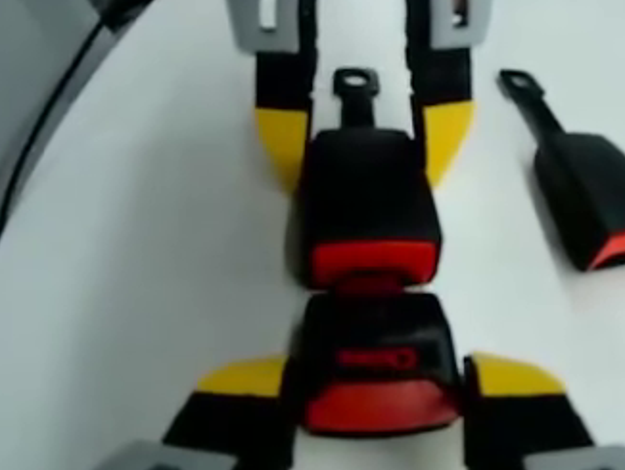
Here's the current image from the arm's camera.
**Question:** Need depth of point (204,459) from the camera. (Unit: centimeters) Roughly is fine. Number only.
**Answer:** 6

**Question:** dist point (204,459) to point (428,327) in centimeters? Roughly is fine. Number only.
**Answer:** 8

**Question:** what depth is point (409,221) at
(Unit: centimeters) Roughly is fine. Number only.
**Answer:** 13

